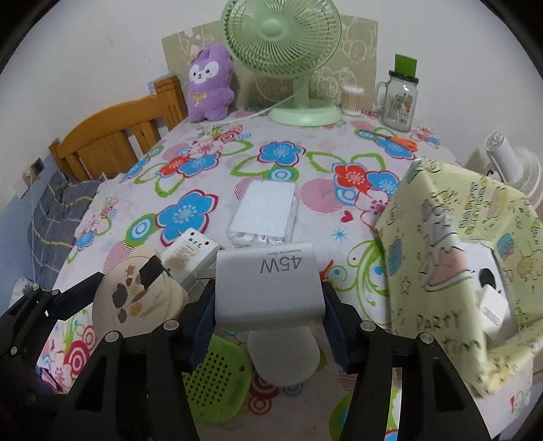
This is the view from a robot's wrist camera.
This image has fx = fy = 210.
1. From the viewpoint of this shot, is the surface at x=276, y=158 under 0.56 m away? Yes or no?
Yes.
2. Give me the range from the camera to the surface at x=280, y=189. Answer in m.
0.215 m.
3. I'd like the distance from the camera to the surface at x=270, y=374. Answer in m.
0.127 m.
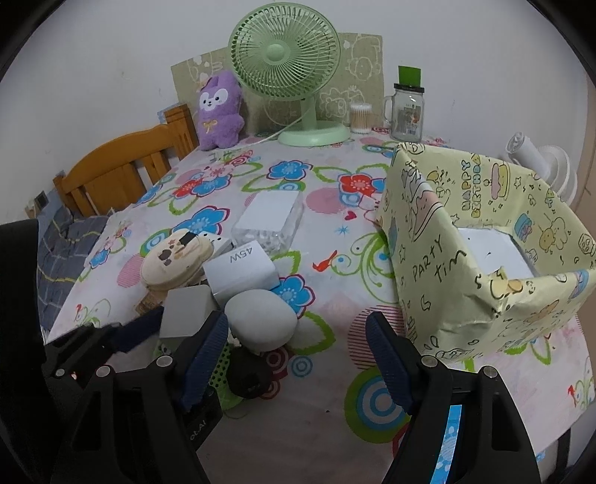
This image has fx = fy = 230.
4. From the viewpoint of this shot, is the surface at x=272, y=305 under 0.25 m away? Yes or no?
Yes.
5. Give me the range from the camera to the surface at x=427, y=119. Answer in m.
0.500 m.
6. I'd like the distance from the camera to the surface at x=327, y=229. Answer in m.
0.248 m.
